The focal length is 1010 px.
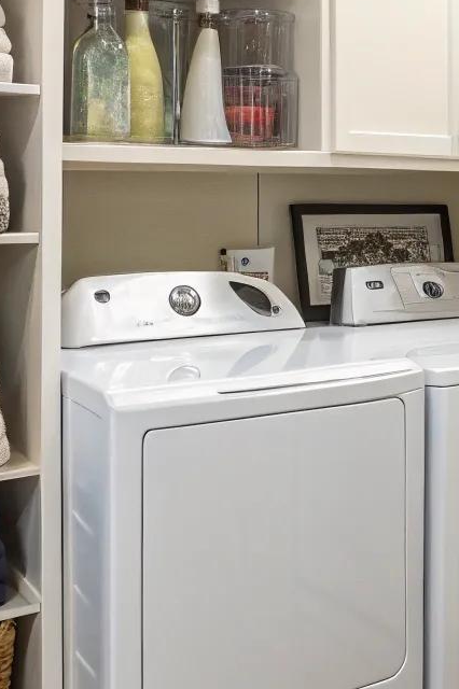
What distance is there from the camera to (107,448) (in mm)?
1676

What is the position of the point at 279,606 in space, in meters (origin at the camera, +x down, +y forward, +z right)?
(0.46, 1.85, 0.09)

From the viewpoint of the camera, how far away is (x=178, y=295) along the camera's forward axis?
219 cm

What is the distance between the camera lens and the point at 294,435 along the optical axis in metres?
1.82

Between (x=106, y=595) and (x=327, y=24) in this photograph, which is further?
(x=327, y=24)

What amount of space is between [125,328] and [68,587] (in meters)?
0.51

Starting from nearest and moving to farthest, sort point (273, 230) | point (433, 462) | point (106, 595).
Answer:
point (106, 595)
point (433, 462)
point (273, 230)

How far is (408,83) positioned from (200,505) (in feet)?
3.57

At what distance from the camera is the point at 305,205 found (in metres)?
2.58

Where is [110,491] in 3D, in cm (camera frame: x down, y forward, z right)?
(23, 167, -19)

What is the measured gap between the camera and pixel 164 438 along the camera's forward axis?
5.56ft

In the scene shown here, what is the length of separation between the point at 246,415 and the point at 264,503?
17cm

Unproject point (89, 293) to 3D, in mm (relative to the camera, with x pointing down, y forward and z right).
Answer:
(-109, 2073, -284)

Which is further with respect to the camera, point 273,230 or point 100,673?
point 273,230

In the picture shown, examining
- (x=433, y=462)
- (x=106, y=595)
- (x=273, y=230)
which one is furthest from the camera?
(x=273, y=230)

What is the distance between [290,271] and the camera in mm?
2599

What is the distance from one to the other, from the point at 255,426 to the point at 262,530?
0.19 meters

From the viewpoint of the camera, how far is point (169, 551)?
1.73 m

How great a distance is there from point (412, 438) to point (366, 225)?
33.9 inches

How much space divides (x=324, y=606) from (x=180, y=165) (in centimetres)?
89

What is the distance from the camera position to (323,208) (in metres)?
2.60

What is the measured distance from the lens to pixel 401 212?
2743 mm
